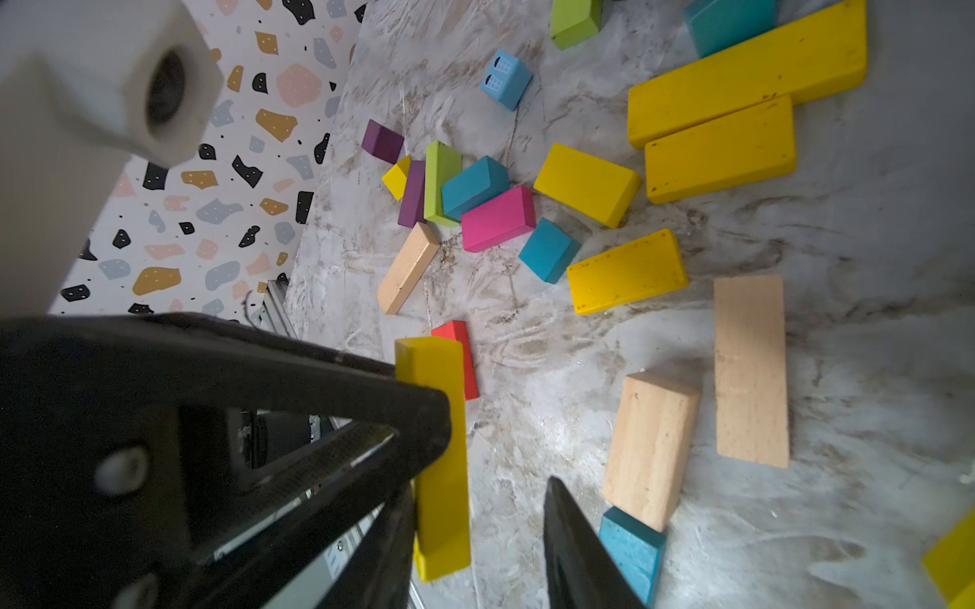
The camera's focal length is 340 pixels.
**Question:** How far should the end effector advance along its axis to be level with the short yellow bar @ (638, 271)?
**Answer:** Approx. 10.7 centimeters

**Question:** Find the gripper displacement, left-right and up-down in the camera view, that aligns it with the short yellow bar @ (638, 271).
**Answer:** 8.2 centimeters right, 2.1 centimeters up

